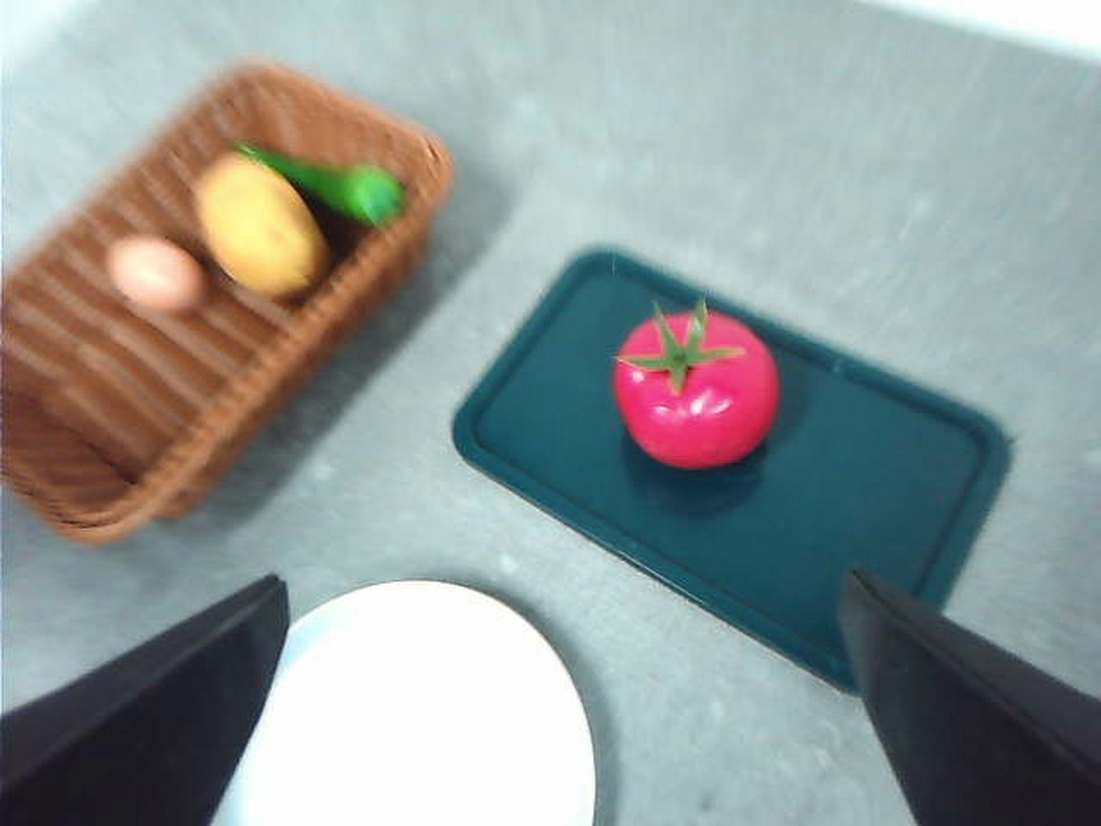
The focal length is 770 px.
With the gripper opened to 200 mm, will the tomato fit between the fingers? Yes or no? Answer: Yes.
In this picture, how far from the camera is the yellow potato? Answer: 445 mm.
Give an estimate of the distance between the tomato located at column 694, row 389 and the green pepper located at column 355, row 190. Answer: 224 mm.
